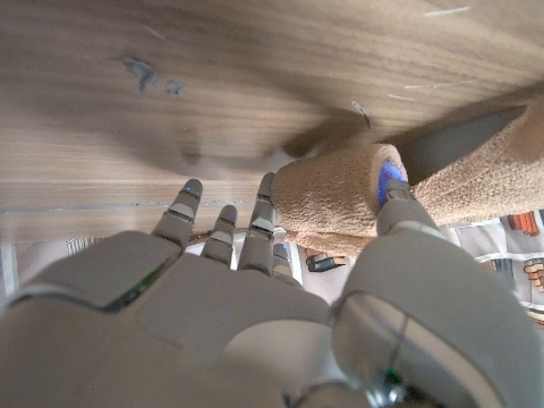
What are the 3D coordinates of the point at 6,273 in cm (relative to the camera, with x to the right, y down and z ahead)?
(-44.3, 10.8, 43.0)

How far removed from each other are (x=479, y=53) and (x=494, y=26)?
0.01 metres

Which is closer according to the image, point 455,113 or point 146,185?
point 455,113

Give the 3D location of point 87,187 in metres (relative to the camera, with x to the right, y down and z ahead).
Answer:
(-0.147, -0.012, 0.207)

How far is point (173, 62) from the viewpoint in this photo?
0.09 metres

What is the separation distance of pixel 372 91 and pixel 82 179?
0.20m

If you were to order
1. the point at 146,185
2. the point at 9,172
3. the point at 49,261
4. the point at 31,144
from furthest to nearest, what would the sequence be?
the point at 49,261 → the point at 146,185 → the point at 9,172 → the point at 31,144

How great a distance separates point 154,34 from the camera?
0.08m

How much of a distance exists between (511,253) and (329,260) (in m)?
0.74

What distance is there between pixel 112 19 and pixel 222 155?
0.329 feet

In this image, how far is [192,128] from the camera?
0.447ft

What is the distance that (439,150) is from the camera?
0.17 m

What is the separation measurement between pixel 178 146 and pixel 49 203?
0.17 m

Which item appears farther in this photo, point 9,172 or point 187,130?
point 9,172

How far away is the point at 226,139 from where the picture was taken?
15.3 centimetres

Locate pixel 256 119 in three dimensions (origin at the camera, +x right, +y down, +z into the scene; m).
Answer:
(-0.008, -0.041, 0.134)

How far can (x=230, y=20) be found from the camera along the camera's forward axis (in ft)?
0.26

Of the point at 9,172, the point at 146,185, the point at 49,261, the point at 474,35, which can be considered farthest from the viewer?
the point at 49,261

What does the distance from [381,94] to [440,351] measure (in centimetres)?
11.0

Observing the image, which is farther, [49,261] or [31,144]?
[49,261]

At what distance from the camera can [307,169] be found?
0.13 meters

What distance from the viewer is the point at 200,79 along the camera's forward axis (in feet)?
0.34

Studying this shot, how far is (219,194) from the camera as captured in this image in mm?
271
